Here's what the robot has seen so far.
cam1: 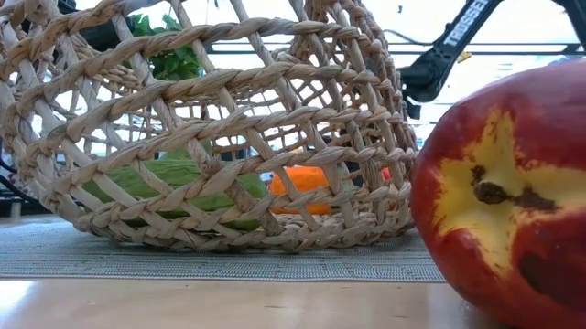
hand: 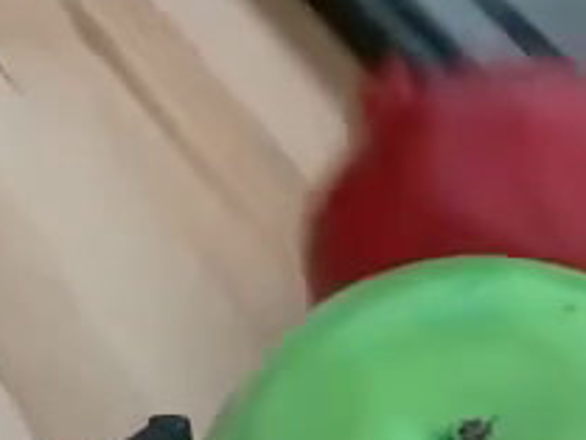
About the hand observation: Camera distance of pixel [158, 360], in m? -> 0.209
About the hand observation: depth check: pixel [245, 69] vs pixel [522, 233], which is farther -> pixel [245, 69]
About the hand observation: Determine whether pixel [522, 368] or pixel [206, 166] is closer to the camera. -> pixel [522, 368]
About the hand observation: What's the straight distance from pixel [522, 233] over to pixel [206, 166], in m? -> 0.114
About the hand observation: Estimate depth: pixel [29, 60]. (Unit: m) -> 0.269
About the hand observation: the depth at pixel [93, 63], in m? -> 0.271
